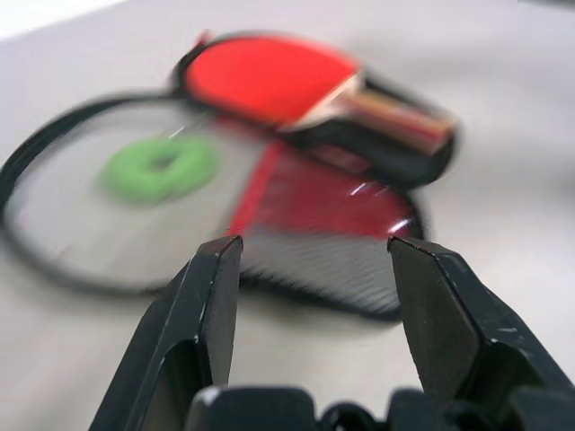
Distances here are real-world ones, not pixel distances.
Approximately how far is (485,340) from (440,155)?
24.0 cm

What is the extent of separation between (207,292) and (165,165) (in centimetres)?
18.6

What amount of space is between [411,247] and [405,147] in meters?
0.20

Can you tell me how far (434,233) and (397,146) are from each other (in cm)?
8.0

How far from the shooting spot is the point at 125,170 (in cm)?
23.3

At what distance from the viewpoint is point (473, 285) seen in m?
0.07

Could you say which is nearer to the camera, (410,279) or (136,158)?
(410,279)

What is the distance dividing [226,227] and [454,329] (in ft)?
0.56

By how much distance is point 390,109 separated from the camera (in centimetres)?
30.2

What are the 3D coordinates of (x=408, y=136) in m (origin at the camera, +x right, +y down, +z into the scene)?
(0.096, -0.065, 0.284)

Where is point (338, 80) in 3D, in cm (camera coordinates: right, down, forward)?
(4.7, -12.9, 33.3)

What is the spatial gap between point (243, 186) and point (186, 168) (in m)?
0.04

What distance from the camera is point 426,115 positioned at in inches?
12.00

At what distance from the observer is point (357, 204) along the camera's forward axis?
23.6 centimetres

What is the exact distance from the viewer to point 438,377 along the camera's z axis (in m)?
0.07

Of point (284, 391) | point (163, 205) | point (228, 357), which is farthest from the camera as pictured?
point (163, 205)

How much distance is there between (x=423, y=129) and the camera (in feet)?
0.94

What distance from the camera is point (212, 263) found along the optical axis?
0.08 m

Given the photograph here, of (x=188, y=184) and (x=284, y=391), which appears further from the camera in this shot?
(x=188, y=184)

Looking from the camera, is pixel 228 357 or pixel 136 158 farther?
pixel 136 158

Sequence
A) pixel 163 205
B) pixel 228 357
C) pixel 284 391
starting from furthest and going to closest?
pixel 163 205, pixel 228 357, pixel 284 391

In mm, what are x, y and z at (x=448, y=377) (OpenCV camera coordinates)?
(32, 32, 69)

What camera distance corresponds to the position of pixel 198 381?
0.209ft
